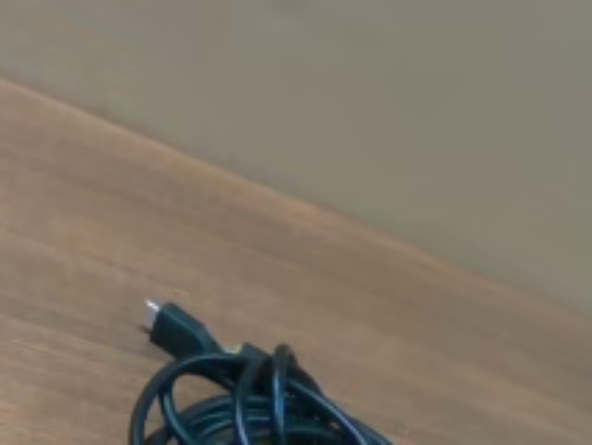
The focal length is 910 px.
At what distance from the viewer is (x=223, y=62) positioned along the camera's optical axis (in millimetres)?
600

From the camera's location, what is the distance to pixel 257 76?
0.604 m

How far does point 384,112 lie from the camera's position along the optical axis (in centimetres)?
61.5

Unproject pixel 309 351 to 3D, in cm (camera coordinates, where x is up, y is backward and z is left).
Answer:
(-6.8, -46.8, -0.8)

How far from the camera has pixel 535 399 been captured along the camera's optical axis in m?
0.532

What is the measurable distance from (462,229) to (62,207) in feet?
0.975

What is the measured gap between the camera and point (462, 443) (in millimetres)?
456

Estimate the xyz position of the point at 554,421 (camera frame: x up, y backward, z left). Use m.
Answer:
(-0.117, -0.518, -0.153)

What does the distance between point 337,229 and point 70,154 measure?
18.3cm

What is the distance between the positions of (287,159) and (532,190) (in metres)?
0.175

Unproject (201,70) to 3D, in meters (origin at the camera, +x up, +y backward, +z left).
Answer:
(0.098, -0.603, 0.061)

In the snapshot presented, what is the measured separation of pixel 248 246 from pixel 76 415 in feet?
0.676

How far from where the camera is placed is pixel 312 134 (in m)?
0.622

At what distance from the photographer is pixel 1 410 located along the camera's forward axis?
0.339m

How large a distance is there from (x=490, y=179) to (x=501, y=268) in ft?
0.243

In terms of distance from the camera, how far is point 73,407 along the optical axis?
0.357 metres

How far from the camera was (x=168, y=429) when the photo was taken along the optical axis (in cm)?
33.8

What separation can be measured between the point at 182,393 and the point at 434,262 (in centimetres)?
30.0
